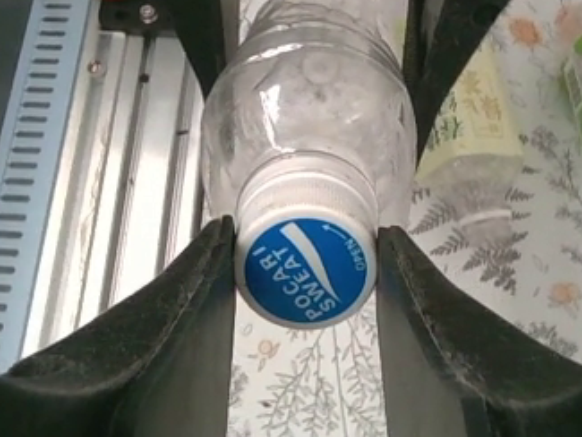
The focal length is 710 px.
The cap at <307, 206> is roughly 2.7 centimeters across.
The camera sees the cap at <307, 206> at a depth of 13.7 centimeters.
